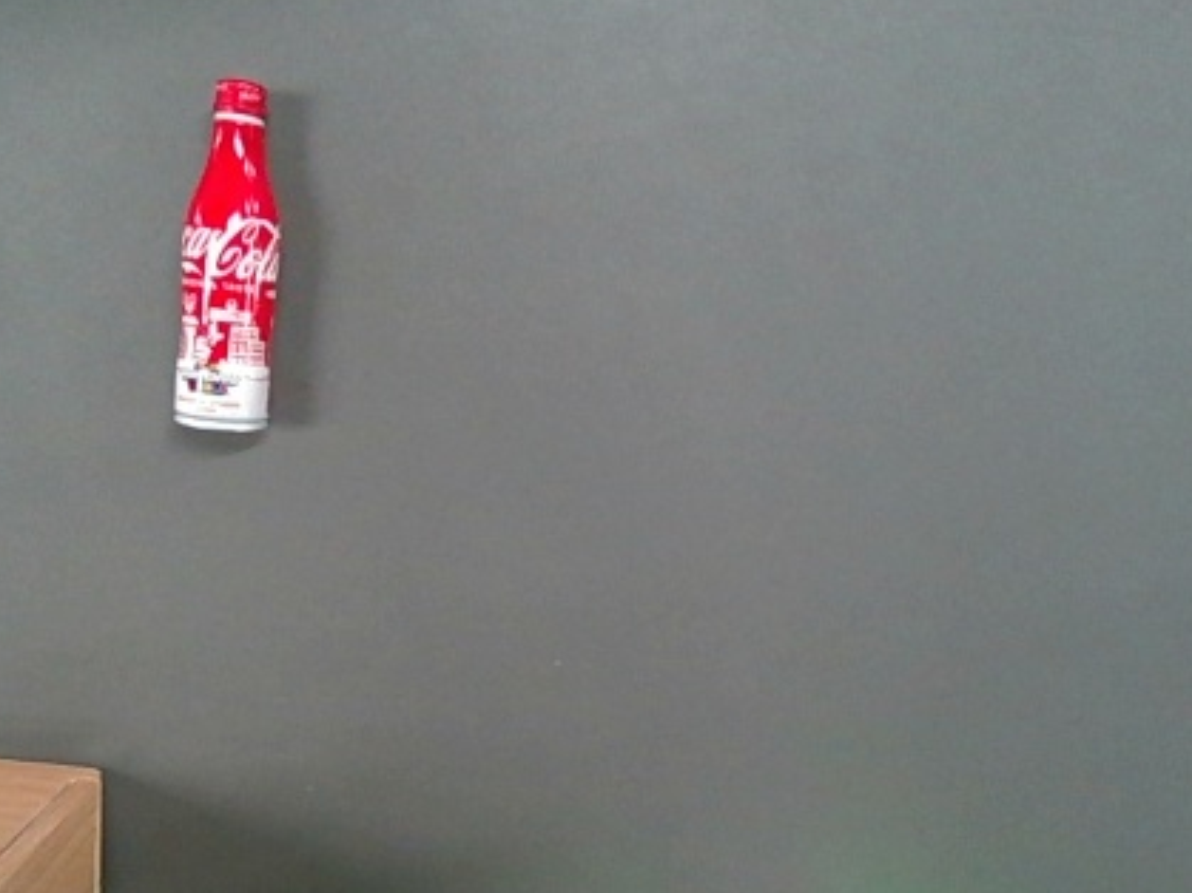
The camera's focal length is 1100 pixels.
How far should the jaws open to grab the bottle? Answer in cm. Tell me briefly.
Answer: 5.0 cm wide.
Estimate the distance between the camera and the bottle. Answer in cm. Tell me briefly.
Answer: The depth is 59.1 cm.
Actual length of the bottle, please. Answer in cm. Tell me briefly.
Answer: Best guess, 18.7 cm.
